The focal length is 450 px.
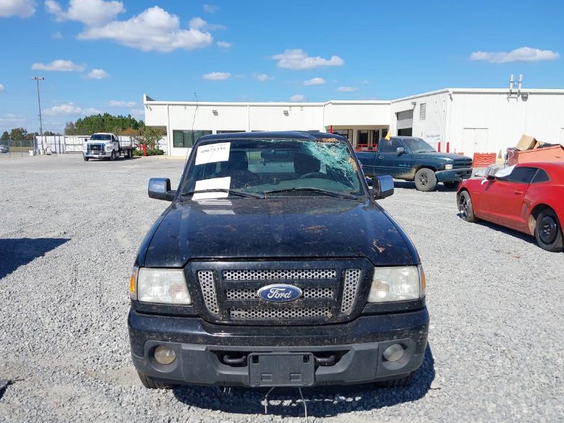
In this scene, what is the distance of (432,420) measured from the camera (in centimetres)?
280

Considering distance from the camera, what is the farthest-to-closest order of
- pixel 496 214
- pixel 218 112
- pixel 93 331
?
pixel 218 112 → pixel 496 214 → pixel 93 331

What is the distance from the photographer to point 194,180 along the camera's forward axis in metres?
3.99

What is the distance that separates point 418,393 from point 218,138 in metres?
2.79

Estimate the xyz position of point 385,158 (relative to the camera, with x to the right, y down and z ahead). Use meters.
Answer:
(3.63, -1.85, 16.01)

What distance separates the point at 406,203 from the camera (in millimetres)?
12415

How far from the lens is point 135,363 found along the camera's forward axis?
2.64 meters

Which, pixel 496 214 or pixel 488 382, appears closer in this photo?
pixel 488 382

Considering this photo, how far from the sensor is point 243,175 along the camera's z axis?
397 centimetres

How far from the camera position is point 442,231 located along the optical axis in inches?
343

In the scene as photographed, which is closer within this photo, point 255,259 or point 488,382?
point 255,259

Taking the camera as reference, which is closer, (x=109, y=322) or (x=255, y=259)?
(x=255, y=259)

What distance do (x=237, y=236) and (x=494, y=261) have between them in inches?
203

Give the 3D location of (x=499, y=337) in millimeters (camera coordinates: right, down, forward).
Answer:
(1899, 1103, 3986)

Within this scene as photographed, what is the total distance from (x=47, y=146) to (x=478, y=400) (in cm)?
6298

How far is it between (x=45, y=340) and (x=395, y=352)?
2.97 metres

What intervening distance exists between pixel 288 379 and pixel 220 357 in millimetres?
396

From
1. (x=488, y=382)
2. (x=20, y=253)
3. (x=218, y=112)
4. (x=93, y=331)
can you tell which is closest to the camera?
(x=488, y=382)

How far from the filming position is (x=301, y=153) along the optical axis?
13.9ft

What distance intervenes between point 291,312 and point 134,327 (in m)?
0.90

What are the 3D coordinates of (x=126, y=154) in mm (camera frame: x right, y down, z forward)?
(-14058, -5151, 40587)

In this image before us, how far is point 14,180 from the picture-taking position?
18694mm

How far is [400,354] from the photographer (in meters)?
2.61
